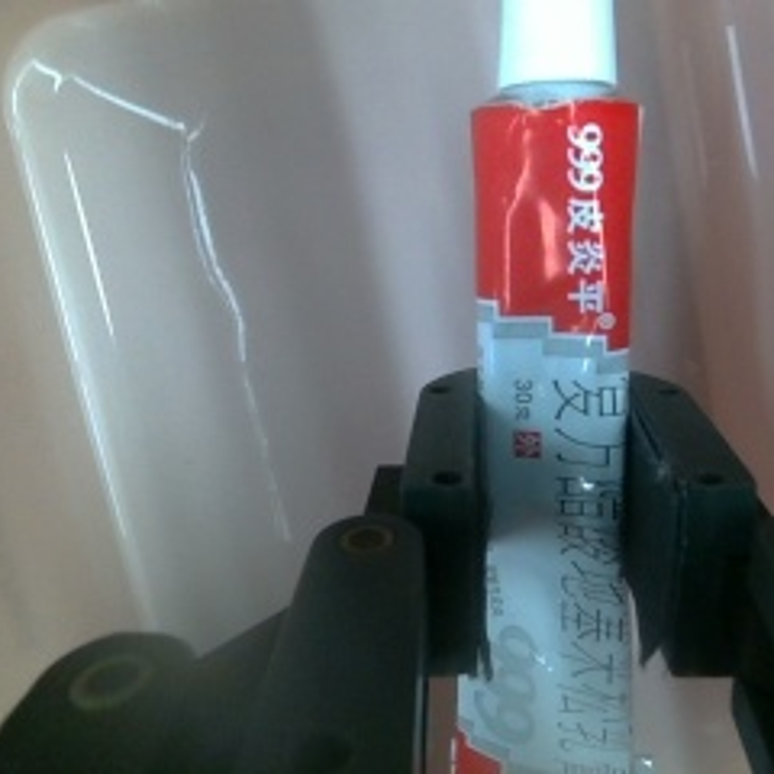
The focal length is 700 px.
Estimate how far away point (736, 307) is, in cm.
15.2
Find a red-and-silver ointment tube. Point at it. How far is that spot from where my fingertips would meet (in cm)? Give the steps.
Where the fingertips would meet: at (541, 427), depth ≈ 11.2 cm
Red-and-silver ointment tube: at (556, 130), depth ≈ 8.4 cm
Ahead = object depth − fingertip depth = 8.4 − 11.2 = -2.8 cm
Right of the fingertips ≈ 0.0 cm
Down from the fingertips ≈ -3.7 cm
Distance = √(ahead² + right² + down²) = √((-2.8)² + 0.0² + (-3.7)²) = 4.6 cm
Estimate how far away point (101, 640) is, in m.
0.061
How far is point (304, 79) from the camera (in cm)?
15.1
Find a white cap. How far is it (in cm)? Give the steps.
Position in the image: (569, 49)
Edge pixels: (501, 45), (614, 45)
Apparent size = 614 − 501 = 113 px
True size ≈ 1.4 cm
Distance from the camera = focal length × true size / apparent size = 700 × 1.4 / 113 = 8.7 cm
